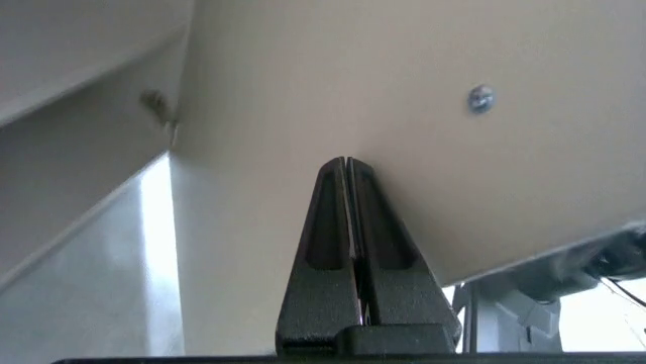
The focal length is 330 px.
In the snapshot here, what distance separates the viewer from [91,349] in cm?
54.1

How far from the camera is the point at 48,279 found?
54.3 centimetres

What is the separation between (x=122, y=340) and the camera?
1.852 ft

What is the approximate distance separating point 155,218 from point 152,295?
0.156m

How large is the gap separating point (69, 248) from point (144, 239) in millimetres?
122

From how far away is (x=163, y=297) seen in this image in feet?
2.084

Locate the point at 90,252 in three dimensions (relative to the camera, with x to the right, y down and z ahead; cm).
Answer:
(-42.0, 12.4, 59.2)

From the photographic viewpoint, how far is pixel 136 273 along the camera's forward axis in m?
0.620

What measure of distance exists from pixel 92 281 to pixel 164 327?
0.151 m

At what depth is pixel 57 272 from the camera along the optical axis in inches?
21.78

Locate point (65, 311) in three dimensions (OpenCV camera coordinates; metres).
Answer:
(-0.424, 0.212, 0.538)

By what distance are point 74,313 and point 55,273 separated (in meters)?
0.076

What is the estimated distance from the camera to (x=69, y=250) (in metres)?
0.576

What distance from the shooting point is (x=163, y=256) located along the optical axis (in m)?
0.665

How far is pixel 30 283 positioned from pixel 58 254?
56 mm

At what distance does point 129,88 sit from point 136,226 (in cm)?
27.8

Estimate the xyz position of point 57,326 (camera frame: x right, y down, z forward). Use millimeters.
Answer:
(-427, 230, 525)

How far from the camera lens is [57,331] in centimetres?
52.2
